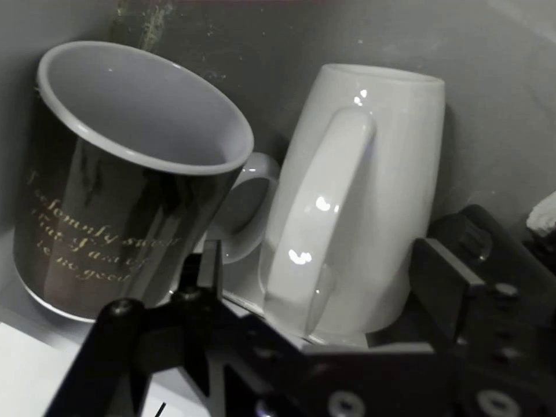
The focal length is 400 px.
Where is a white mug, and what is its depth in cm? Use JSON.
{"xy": [321, 271], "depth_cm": 12.6}
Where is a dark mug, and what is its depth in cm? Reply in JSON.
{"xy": [128, 100], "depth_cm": 18.2}
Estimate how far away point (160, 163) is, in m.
0.131
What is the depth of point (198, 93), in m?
0.193
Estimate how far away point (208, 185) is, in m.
0.146
